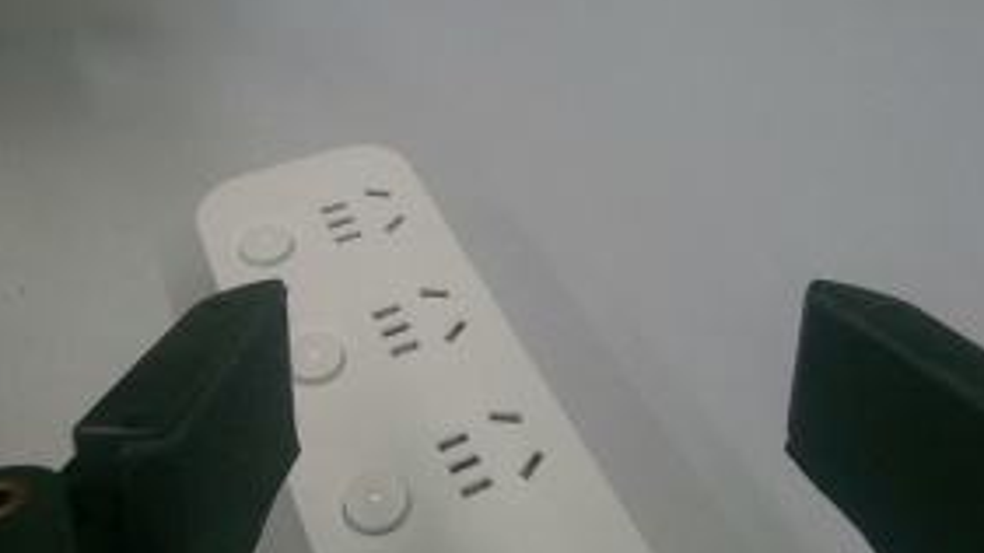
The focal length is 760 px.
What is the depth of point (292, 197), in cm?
23.3
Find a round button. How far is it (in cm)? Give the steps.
Location: (379, 491)
Edges: (344, 504), (407, 504)
Span in pixels = 407 - 344 = 63 px
Physical span ~ 1.4 cm
Depth = focal length * physical span / span in pixels = 760 * 1.4 / 63 = 16.9 cm
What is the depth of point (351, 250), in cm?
22.1
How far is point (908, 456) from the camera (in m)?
0.08
